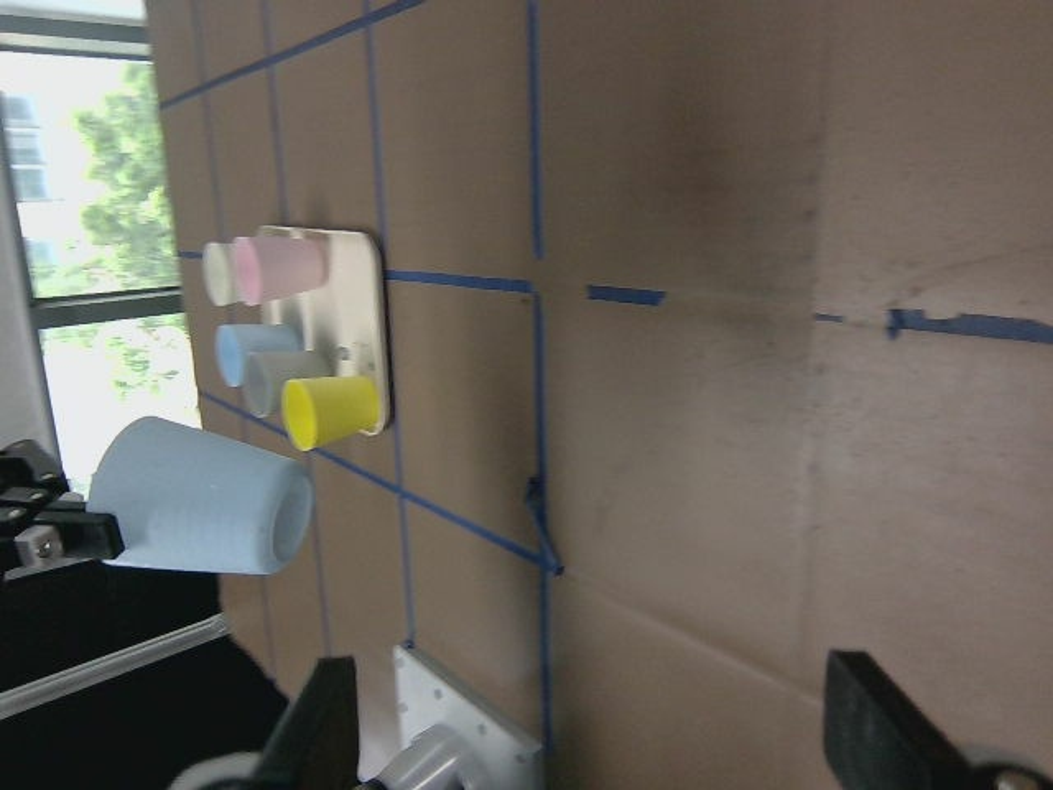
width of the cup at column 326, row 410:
66 mm
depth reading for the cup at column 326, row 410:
784 mm
